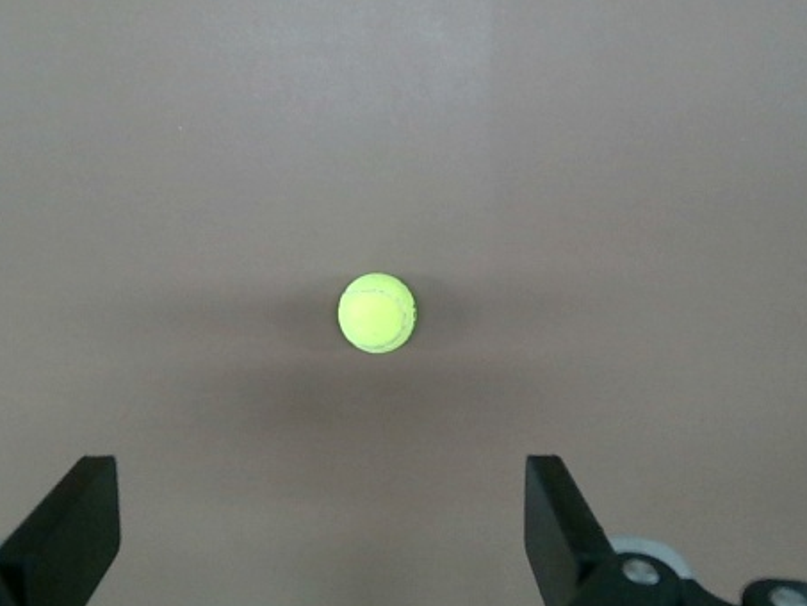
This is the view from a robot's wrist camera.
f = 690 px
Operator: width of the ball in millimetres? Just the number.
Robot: 63
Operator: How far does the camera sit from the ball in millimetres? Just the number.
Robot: 561
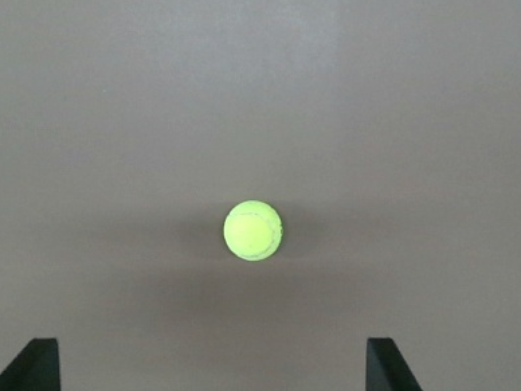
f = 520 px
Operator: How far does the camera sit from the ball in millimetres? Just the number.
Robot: 560
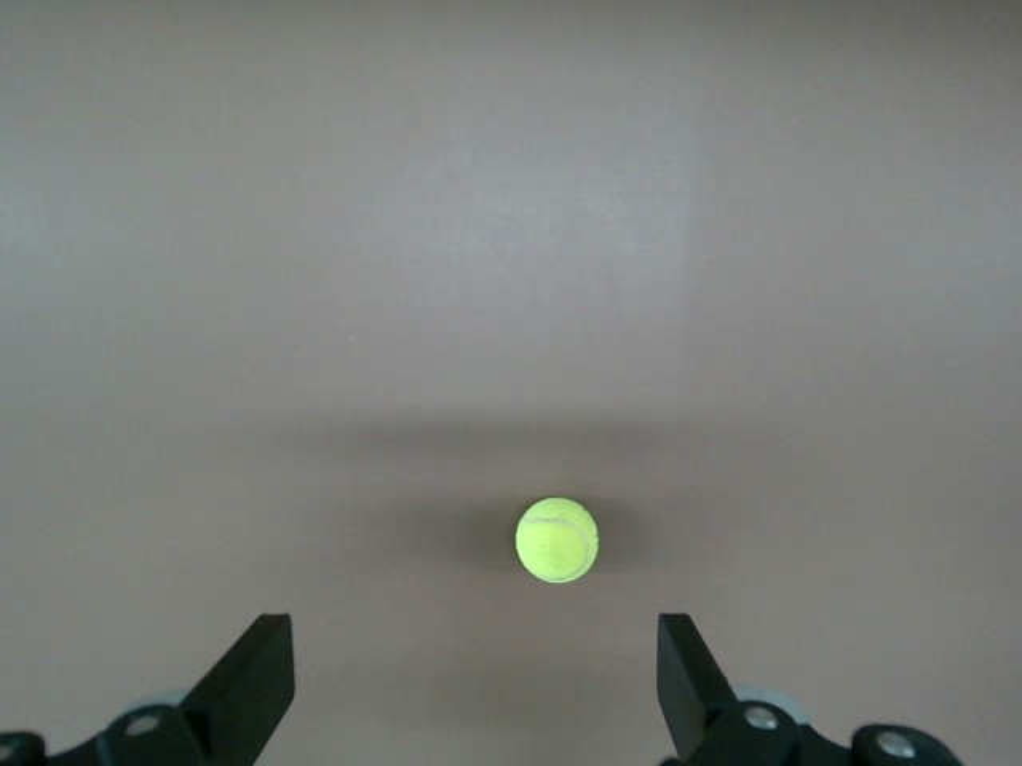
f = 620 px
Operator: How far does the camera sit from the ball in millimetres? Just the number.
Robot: 470
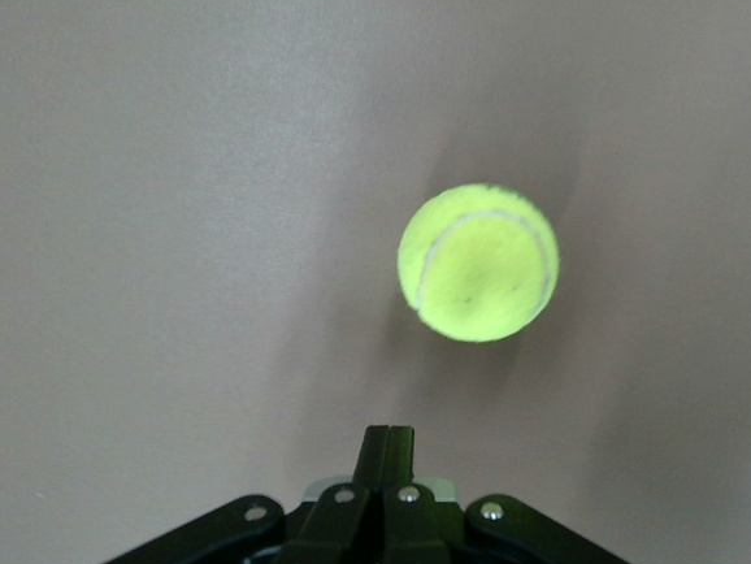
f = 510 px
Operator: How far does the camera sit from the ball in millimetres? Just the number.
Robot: 182
